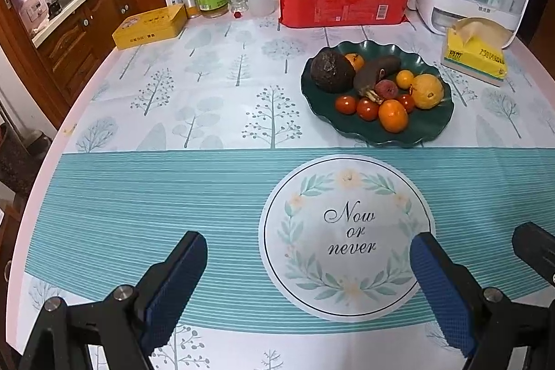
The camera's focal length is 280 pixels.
Q: Suppose the yellow tissue pack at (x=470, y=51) and a cup placed at the exact middle of the image trade positions. Which way does the yellow tissue pack travel, right or left?
A: left
Q: Moving the center of a region of interest from the yellow tissue pack over to the avocado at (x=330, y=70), is the horizontal move to the right or left?
A: left
Q: In a horizontally flipped print of this photo, which half, left or right, should you tell a friend to check for the part of the dark green scalloped plate at (x=426, y=125)?
A: left
